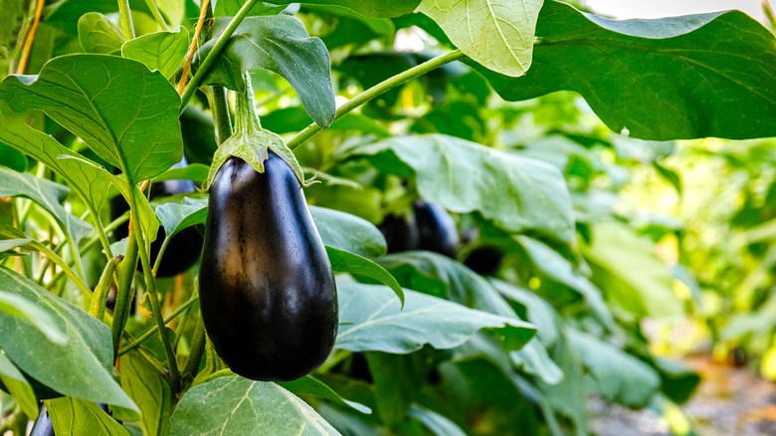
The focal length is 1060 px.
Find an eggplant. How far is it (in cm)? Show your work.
Pixel: (265, 275)
Edges: (247, 163), (283, 380)
Apparent span = sqrt((283 - 247)^2 + (380 - 163)^2) = 220 px
Real span: about 14.0 cm
Depth = focal length * real span / apparent span = 1060 * 14.0 / 220 = 67.5 cm
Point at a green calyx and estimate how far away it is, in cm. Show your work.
Pixel: (251, 140)
Edges: (237, 94), (302, 185)
Apparent span = sqrt((302 - 237)^2 + (185 - 94)^2) = 112 px
Real span: about 7.6 cm
Depth = focal length * real span / apparent span = 1060 * 7.6 / 112 = 71.9 cm
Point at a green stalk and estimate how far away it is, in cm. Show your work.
Pixel: (153, 295)
Edges: (131, 191), (175, 392)
Apparent span = sqrt((175 - 131)^2 + (392 - 191)^2) = 206 px
Real span: about 14.4 cm
Depth = focal length * real span / apparent span = 1060 * 14.4 / 206 = 74.1 cm
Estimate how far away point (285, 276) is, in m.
0.668
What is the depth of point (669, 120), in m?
0.846
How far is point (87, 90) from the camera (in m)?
0.667
